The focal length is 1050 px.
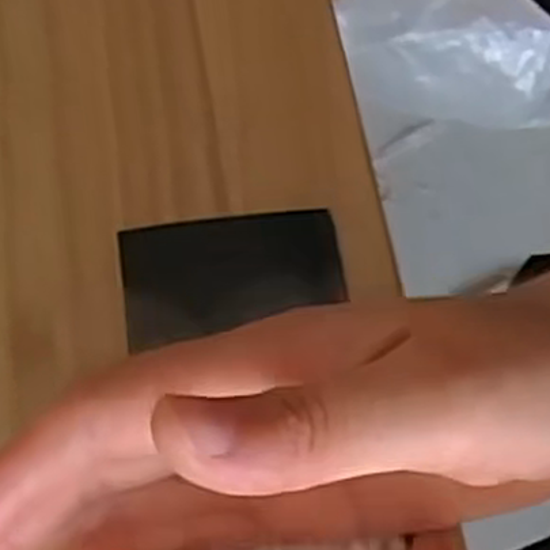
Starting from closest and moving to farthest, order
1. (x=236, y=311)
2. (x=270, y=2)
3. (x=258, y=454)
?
(x=258, y=454)
(x=236, y=311)
(x=270, y=2)

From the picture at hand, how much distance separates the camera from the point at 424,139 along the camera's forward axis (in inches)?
34.77

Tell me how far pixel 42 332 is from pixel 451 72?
0.540 meters

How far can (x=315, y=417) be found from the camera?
18.7 centimetres

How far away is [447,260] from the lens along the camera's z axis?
0.852m

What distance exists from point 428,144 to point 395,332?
696 millimetres

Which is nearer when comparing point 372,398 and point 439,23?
point 372,398

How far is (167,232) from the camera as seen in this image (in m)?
0.289

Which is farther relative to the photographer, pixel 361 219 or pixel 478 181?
pixel 478 181

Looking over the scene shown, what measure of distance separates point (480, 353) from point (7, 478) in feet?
0.318

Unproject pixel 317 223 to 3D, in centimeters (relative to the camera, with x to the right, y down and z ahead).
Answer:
(1.2, -1.5, 29.4)

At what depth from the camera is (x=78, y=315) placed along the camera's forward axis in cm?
27.5

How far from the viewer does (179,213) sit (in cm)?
29.2

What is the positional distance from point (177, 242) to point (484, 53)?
517 millimetres

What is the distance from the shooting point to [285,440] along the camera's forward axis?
183 mm

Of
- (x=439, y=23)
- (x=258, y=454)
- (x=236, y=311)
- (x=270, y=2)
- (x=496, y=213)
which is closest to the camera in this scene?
(x=258, y=454)

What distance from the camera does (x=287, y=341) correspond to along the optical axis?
21.3cm

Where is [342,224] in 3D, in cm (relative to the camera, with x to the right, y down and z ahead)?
(1.9, -1.4, 29.7)

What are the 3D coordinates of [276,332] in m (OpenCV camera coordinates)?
(0.000, 0.012, 0.218)

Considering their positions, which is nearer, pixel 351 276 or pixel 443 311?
pixel 443 311

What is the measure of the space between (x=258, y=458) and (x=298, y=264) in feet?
0.375

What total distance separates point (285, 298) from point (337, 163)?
45 mm

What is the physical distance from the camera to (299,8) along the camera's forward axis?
1.040 ft
